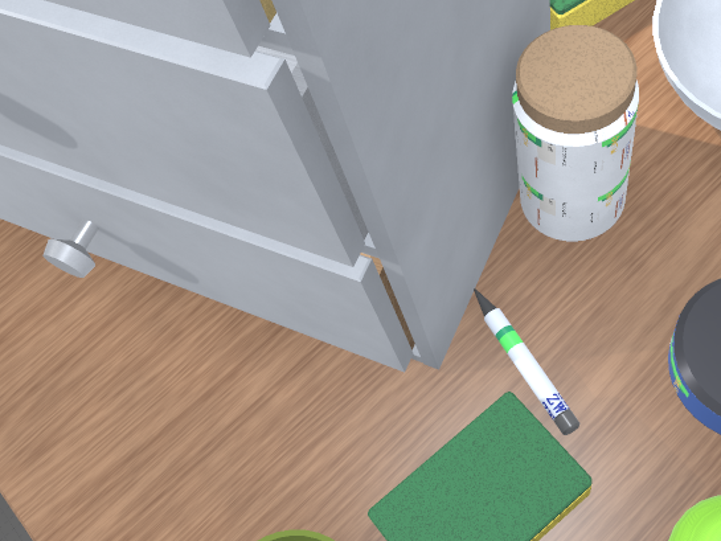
- Checking: how far is the sponge at x=482, y=496 from my camera right now?
- About 42.9 cm from the camera.
- I'd like the distance from the camera to the point at x=323, y=290.
- Around 41.2 cm.
- The point at x=207, y=295 and the point at x=130, y=216: which of them is farther from the lens?
- The point at x=207, y=295 sits farther back.
